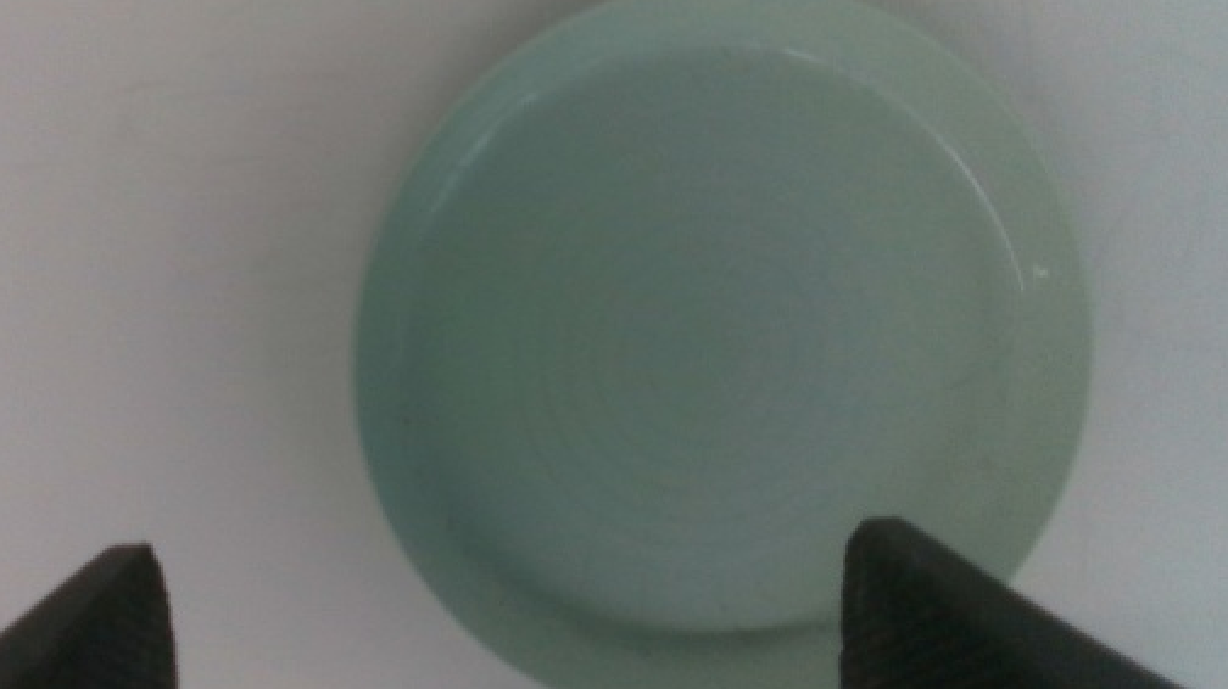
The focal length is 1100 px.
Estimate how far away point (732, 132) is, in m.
0.287
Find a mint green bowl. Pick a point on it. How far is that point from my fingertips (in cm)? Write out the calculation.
Where the fingertips would meet: at (513, 626), depth: about 11.9 cm
Mint green bowl: at (724, 322), depth: about 28.9 cm
Forward = object depth - fingertip depth = 28.9 - 11.9 = 17.0 cm
Right of the fingertips: about 6.1 cm
Down from the fingertips: about -3.5 cm
Total distance = sqrt(forward^2 + right^2 + down^2) = sqrt(17.0^2 + 6.1^2 + (-3.5)^2) = 18.4 cm
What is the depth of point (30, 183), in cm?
28.0
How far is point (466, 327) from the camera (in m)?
0.287
